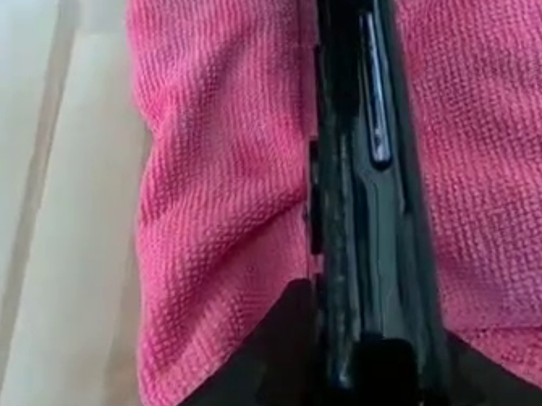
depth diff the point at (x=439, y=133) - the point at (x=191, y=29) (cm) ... -3.1
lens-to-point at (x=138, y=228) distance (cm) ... 13.9
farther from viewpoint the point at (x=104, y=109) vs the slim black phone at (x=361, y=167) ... point at (x=104, y=109)
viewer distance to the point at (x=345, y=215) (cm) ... 7.2
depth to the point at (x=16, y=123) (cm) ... 19.1
